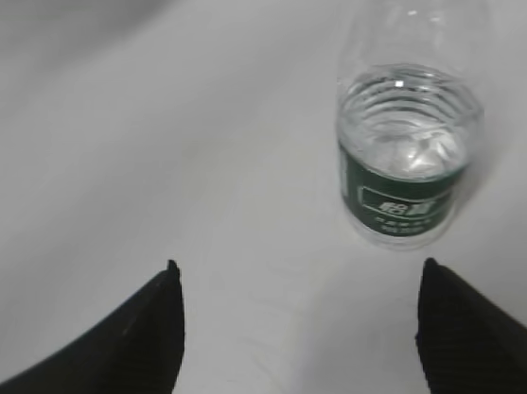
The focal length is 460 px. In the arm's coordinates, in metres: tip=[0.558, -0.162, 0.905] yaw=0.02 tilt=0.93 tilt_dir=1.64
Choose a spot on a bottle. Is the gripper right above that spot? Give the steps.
Bottle: pixel (411, 111)
Going straight down, the gripper lands at: (312, 371)
Offset right in the picture ≈ 0.043 m
Offset up in the picture ≈ 0.080 m
Picture right, in the arm's axes = (cos(yaw), sin(yaw)) = (cos(0.02), sin(0.02)) = (1.000, 0.020)
Picture up, in the arm's axes = (-sin(yaw), cos(yaw)) = (-0.020, 1.000)
Move = offset right × picture right + offset up × picture up = 0.043 × (1.000, 0.020) + 0.080 × (-0.020, 1.000) = (0.041, 0.081) m
Goal = tip + move = (0.558, -0.162) + (0.041, 0.081) = (0.599, -0.081) m
Distance to move = √(0.041² + 0.081²) = 0.091 m
Lined up (within 0.02 m)? 0.091 ≥ 0.02, so no
